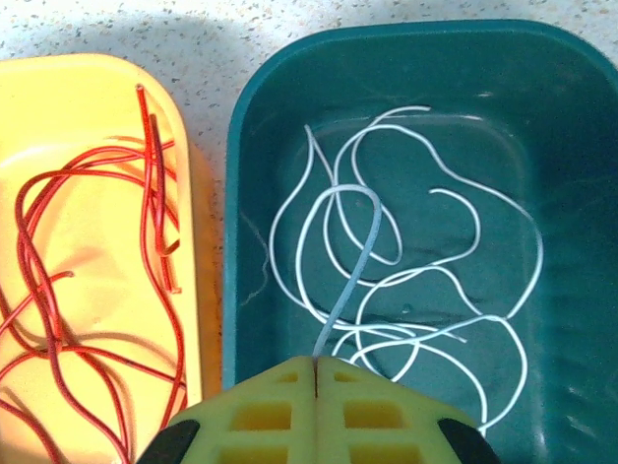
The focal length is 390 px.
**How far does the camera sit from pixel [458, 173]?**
212 millimeters

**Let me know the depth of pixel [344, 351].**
206 millimeters

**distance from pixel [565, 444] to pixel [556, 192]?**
121 millimeters

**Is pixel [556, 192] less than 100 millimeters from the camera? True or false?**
false

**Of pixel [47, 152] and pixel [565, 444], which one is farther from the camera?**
pixel [47, 152]

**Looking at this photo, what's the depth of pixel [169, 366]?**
212 millimeters

